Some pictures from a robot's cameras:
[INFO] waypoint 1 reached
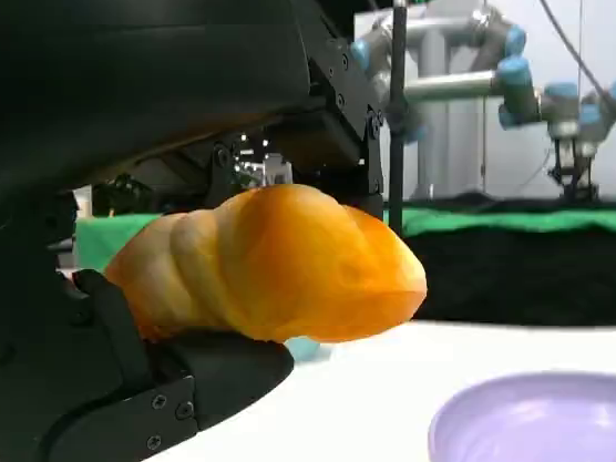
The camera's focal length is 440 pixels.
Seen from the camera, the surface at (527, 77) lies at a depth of 1027 mm.
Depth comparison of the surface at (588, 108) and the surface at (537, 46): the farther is the surface at (537, 46).
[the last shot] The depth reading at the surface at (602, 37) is 1685 mm.
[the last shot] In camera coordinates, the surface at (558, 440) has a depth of 230 mm.
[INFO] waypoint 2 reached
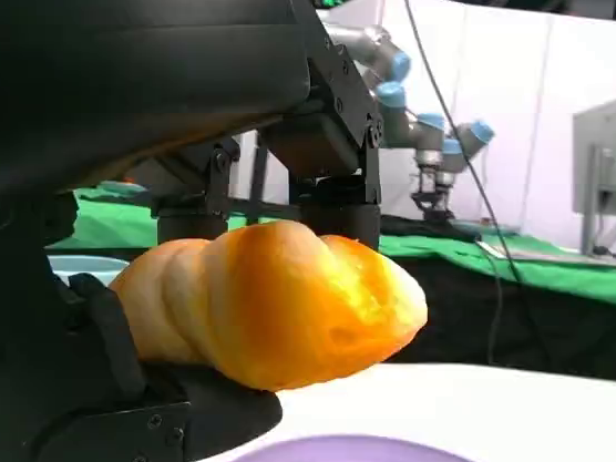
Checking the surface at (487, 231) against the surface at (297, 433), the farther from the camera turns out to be the surface at (487, 231).
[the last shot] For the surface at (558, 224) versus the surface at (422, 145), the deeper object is the surface at (558, 224).
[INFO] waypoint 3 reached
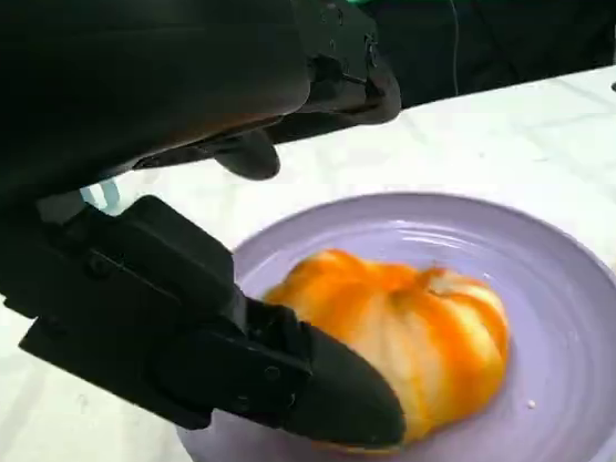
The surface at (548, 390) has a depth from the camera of 168 mm.
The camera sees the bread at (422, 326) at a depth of 158 mm.
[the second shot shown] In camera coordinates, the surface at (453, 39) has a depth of 1887 mm.
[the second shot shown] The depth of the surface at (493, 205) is 1951 mm.
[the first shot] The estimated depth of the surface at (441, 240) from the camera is 774 mm.
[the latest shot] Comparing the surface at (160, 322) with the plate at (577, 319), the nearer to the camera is the surface at (160, 322).
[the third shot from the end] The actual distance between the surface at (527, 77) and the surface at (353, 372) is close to 963 mm.
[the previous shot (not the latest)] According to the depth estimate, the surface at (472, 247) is 886 mm from the camera.
